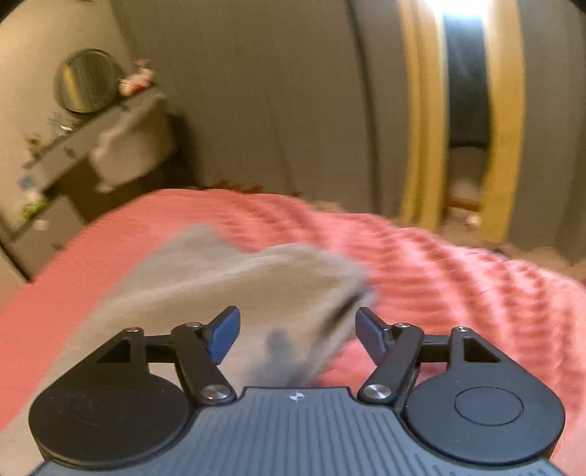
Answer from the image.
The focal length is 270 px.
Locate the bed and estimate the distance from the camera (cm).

(458, 278), 20.4cm

